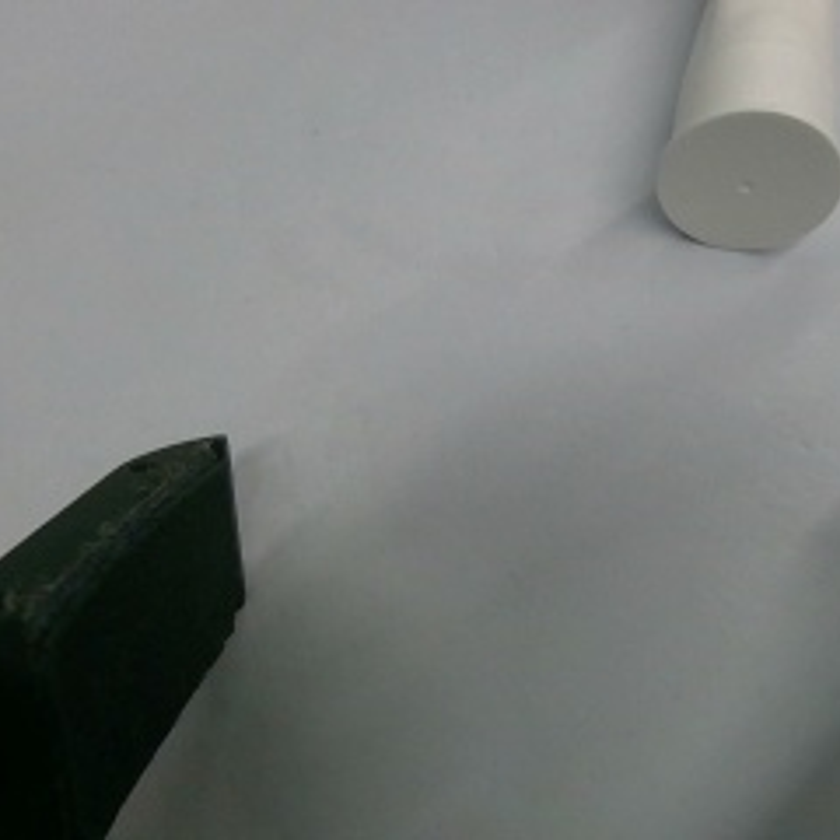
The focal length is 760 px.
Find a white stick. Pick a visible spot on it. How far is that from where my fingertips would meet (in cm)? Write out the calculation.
Where the fingertips would meet: pixel (576, 470), depth: about 11.4 cm
White stick: pixel (754, 141), depth: about 10.7 cm
Ahead = object depth - fingertip depth = 10.7 - 11.4 = -0.7 cm
Right of the fingertips: about 2.5 cm
Down from the fingertips: about -4.7 cm
Straight-line distance = sqrt(ahead^2 + right^2 + down^2) = sqrt((-0.7)^2 + 2.5^2 + (-4.7)^2) = 5.4 cm
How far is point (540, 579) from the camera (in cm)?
10.3
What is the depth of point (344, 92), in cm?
14.5
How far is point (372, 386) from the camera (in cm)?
11.6
